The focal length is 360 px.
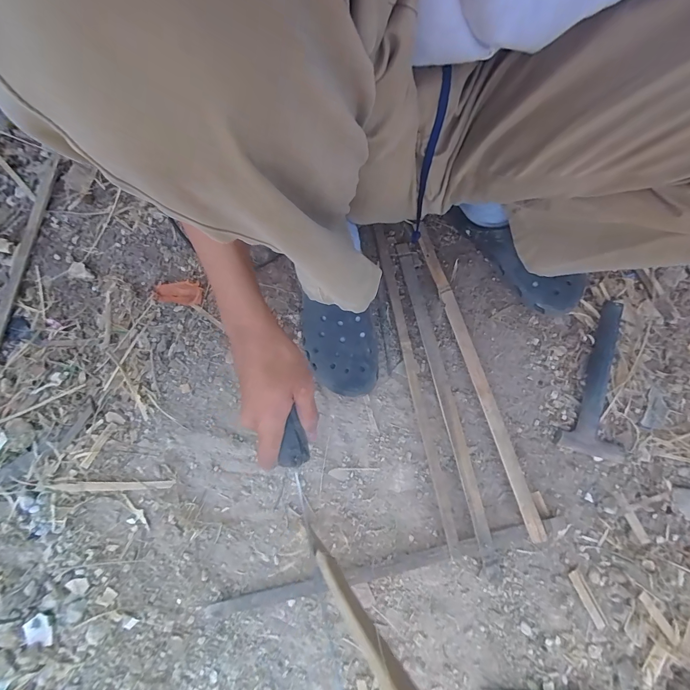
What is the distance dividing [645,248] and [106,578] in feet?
2.499

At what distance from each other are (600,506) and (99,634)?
0.718 m

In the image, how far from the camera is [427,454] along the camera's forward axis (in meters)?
0.515

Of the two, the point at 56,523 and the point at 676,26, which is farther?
the point at 56,523

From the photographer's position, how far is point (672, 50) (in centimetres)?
22.0

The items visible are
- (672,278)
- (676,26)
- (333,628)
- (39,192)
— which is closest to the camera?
(676,26)

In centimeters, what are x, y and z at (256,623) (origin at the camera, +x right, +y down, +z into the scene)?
(-12.0, 37.7, 48.1)

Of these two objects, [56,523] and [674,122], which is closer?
[674,122]

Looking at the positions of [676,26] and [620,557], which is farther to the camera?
[620,557]

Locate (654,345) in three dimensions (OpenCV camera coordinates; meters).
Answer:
(0.482, 0.000, 0.554)

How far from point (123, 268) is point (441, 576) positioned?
0.689 metres

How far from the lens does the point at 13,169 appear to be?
2.126 ft

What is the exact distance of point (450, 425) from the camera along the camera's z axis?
1.692 ft

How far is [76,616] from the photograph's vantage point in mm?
477

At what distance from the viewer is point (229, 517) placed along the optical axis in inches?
20.45

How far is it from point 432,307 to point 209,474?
432mm

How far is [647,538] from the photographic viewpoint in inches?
19.72

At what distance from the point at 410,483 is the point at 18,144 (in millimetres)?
921

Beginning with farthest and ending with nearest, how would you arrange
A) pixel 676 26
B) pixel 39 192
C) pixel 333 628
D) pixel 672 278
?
1. pixel 39 192
2. pixel 672 278
3. pixel 333 628
4. pixel 676 26

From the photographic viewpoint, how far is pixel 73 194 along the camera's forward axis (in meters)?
0.624

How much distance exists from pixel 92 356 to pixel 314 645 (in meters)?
0.538

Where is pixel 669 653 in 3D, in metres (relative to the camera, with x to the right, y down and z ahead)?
(0.417, 0.396, 0.457)

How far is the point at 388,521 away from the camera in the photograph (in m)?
0.520
